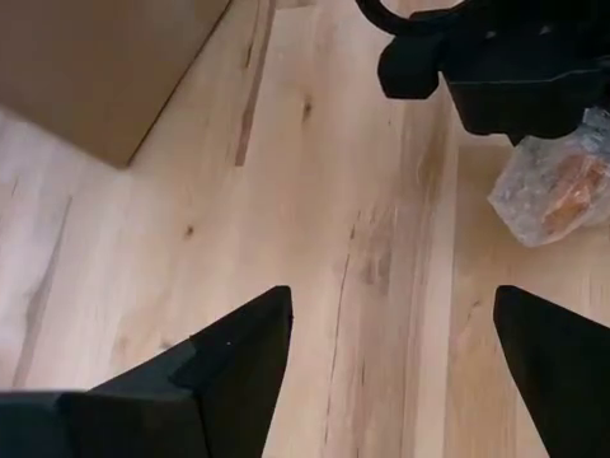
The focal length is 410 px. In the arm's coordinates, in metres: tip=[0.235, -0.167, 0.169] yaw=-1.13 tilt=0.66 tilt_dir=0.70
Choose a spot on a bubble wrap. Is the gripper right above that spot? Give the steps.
Bubble wrap: pixel (609, 176)
Where the gripper would land: (430, 335)
Offset right in the image ≈ 0.094 m
Offset up in the image ≈ 0.070 m
Image right, in the arm's axes = (cos(yaw), sin(yaw)) = (cos(-1.13), sin(-1.13)) = (0.427, -0.904)
Image up, in the arm's axes = (-sin(yaw), cos(yaw)) = (0.904, 0.427)
Move = offset right × image right + offset up × image up = 0.094 × (0.427, -0.904) + 0.070 × (0.904, 0.427) = (0.103, -0.055) m
Goal = tip + move = (0.235, -0.167) + (0.103, -0.055) = (0.338, -0.222) m
Length of the move = √(0.103² + (-0.055)²) = 0.117 m
Lined up (within 0.02 m)? 0.117 ≥ 0.02, so no
